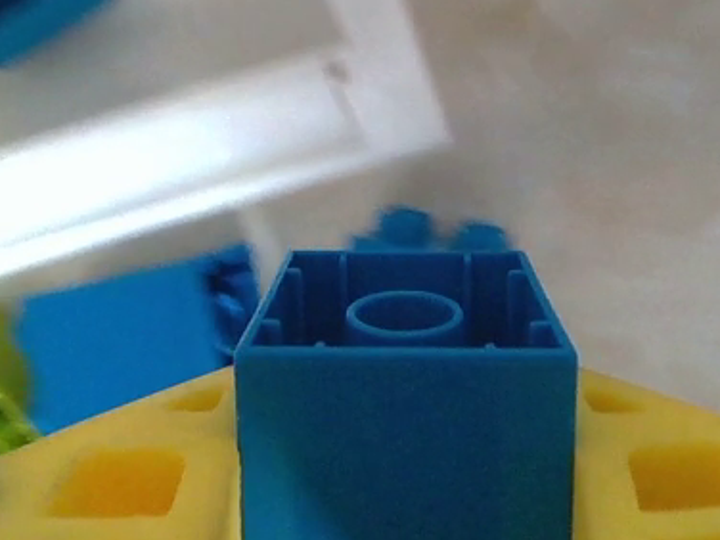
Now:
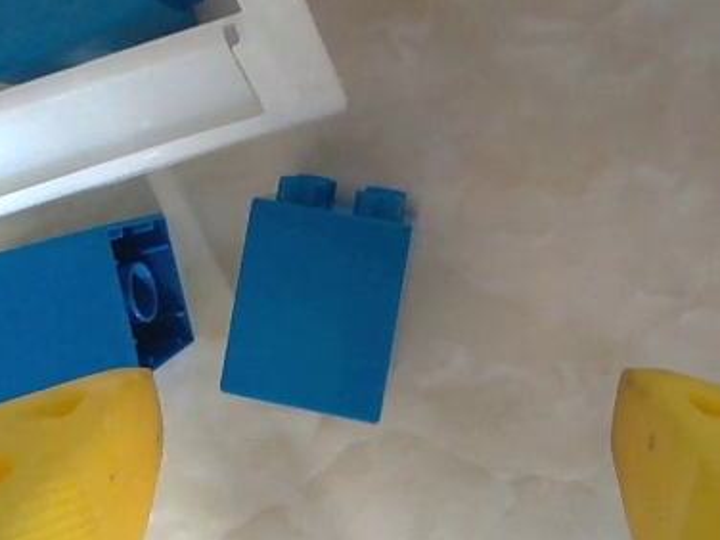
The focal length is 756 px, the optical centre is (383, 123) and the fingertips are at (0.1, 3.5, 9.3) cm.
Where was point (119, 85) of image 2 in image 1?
[218, 117]
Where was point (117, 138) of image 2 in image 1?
[212, 168]
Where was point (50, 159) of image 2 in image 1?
[147, 187]
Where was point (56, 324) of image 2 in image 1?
[140, 354]
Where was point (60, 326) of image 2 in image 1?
[143, 356]
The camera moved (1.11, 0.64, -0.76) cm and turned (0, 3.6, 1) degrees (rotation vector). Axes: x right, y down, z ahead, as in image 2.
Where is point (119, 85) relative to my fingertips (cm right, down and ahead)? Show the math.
Match in image 1: (218, 117)
Lens distortion: small
Corrected for the turn = (218, 117) rotated by (0, -3.6, -1) degrees = (167, 120)
Parallax in x = 167 - 119 = 48 px
Pixels from centre = 167 - 383 = -216 px
Depth = (focal length · move right - pixels from centre · move ahead) / parallax = (756 · 1.11 - (-216) · (-0.76)) / 48 = (839.16 - 164.16) / 48 = 675 / 48 = 14.1 cm
Right of the camera = (x - centre x) · depth / focal length = (119 - 383) · 14.1 / 756 = -4.9 cm
Down from the camera = (y - centre y) · depth / focal length = (85 - 123) · 14.1 / 756 = -0.7 cm
Offset = (right, down, depth) - fingertips = (-4.9, -0.7, 14.1) - (0.1, 3.5, 9.3) = (-5.0, -4.2, 4.8) cm
Between the fingers? no
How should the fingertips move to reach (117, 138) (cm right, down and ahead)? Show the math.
Match in image 1: (212, 168)
Lens distortion: small
Corrected for the turn = (212, 168) rotated by (0, -3.6, -1) degrees = (162, 172)
Parallax in x = 162 - 117 = 45 px
Pixels from centre = 162 - 383 = -221 px
Depth = (focal length · move right - pixels from centre · move ahead) / parallax = (756 · 1.11 - (-221) · (-0.76)) / 45 = (839.16 - 167.96) / 45 = 671.2 / 45 = 14.9 cm
Right of the camera = (x - centre x) · depth / focal length = (117 - 383) · 14.9 / 756 = -5.2 cm
Down from the camera = (y - centre y) · depth / focal length = (138 - 123) · 14.9 / 756 = 0.3 cm
Offset = (right, down, depth) - fingertips = (-5.2, 0.3, 14.9) - (0.1, 3.5, 9.3) = (-5.3, -3.2, 5.6) cm
Between the fingers? no
